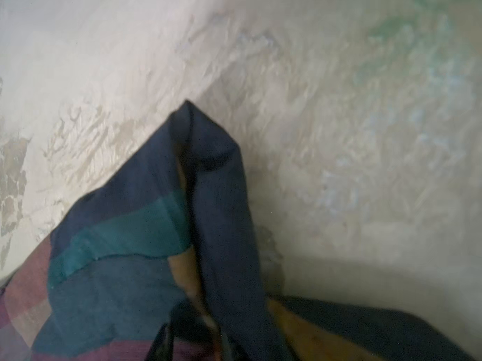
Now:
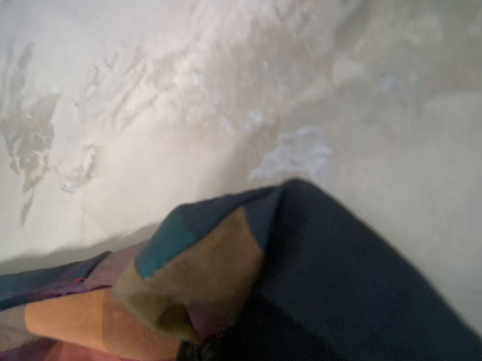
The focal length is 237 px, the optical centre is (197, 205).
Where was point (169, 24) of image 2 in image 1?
[128, 87]
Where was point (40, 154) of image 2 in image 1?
[15, 200]
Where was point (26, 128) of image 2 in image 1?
[0, 168]
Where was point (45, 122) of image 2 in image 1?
[17, 166]
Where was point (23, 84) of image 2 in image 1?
out of view
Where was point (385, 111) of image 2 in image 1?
[327, 226]
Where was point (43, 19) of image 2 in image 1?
[10, 54]
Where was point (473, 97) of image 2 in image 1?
[407, 230]
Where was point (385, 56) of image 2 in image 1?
[328, 169]
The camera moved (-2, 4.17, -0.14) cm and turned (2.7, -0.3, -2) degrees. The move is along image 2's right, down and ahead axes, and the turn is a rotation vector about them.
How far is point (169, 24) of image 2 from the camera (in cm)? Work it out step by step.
In image 1: (128, 87)
Lens distortion: small, but non-square pixels can throw off triangulation
Estimated depth ≈ 13.7 cm
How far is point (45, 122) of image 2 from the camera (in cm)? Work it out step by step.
In image 1: (17, 166)
Lens distortion: small, but non-square pixels can throw off triangulation
Estimated depth ≈ 21.0 cm
